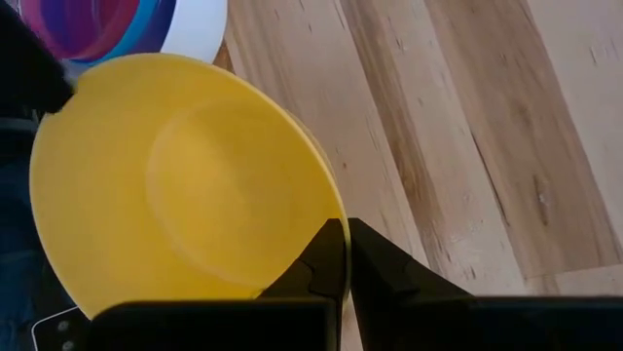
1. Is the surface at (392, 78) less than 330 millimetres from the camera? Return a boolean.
True
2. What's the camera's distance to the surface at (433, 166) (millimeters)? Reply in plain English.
The surface at (433, 166) sits 180 millimetres from the camera.
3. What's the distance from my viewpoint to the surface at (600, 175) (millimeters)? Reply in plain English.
The camera is separated from the surface at (600, 175) by 150 millimetres.
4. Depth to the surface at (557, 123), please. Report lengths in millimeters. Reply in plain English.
From the viewpoint of this photo, the surface at (557, 123) is 155 millimetres away.
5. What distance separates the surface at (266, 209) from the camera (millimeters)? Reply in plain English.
The depth at the surface at (266, 209) is 135 millimetres.
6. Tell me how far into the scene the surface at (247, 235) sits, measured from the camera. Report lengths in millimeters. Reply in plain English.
The surface at (247, 235) has a depth from the camera of 140 millimetres.
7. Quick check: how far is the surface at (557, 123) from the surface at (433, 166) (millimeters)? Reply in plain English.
Measured point to point, the surface at (557, 123) and the surface at (433, 166) are 62 millimetres apart.
